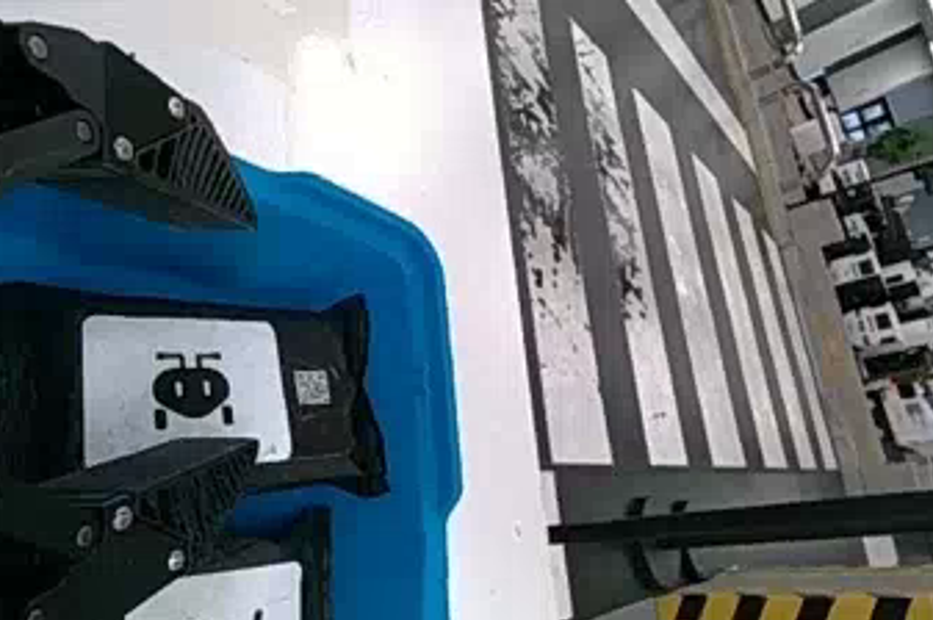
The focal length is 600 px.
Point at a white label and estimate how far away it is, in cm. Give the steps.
Position in the image: (184, 375)
Edges: (84, 391), (281, 391)
Size in pixels = 281 − 84 = 197 px
Actual size ≈ 6.4 cm
Distance from the camera = focal length × actual size ÷ size in pixels = 600 × 6.4 ÷ 197 = 19.5 cm
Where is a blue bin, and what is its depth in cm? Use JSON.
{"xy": [330, 250], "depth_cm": 25.2}
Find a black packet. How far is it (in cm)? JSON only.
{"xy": [128, 372], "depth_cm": 18.5}
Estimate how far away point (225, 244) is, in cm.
23.7
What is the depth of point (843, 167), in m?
6.665
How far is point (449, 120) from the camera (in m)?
0.461
